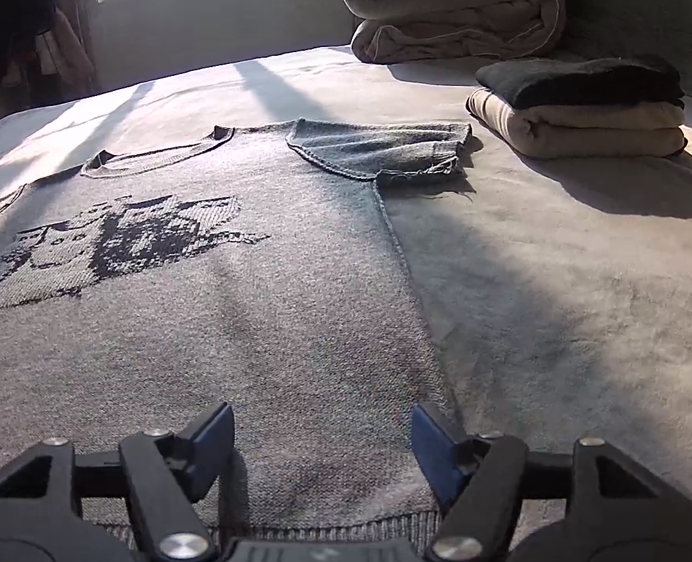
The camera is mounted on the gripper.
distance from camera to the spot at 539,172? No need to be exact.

35cm

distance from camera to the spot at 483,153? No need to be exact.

39cm

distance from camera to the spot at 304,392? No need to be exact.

18cm

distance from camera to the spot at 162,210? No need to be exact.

36cm

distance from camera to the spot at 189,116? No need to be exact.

69cm

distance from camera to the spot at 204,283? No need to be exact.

25cm

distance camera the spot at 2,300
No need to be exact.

26cm

